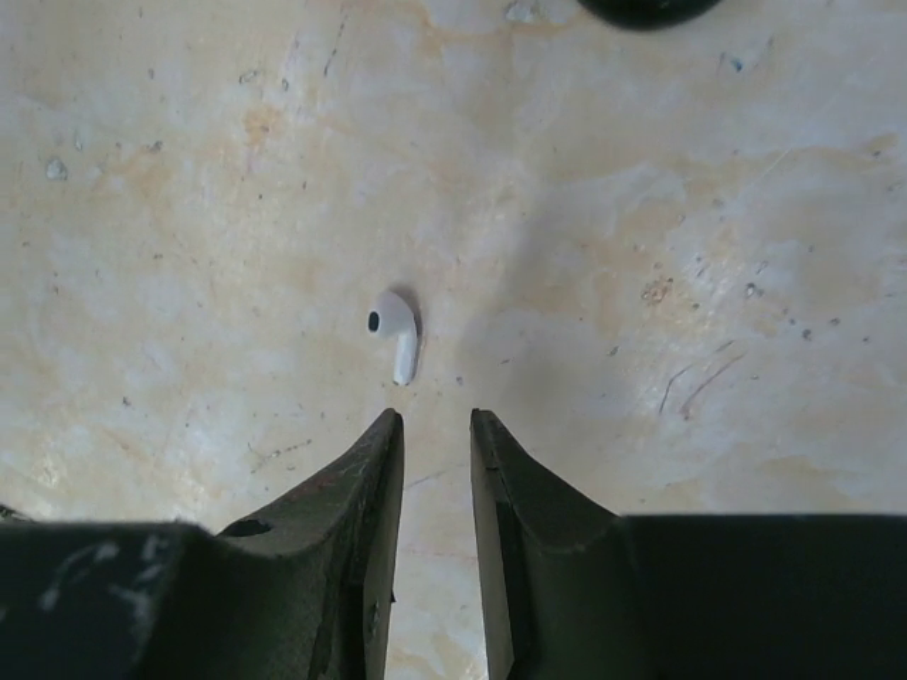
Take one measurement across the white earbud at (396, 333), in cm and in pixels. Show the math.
True span ~ 2.7 cm
Opposite edges: (378, 298), (415, 368)
Span in the image = sqrt((415 - 378)**2 + (368 - 298)**2) = 79 px
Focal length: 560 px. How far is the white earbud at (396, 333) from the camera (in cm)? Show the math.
Distance = focal length * true span / span in the image = 560 * 2.7 / 79 = 19.1 cm
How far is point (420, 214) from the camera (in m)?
0.174
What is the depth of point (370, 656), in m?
0.086
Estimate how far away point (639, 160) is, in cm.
15.5
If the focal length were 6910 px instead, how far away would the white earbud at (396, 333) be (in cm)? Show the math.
Distance = focal length * true span / span in the image = 6910 * 2.7 / 79 = 236.2 cm
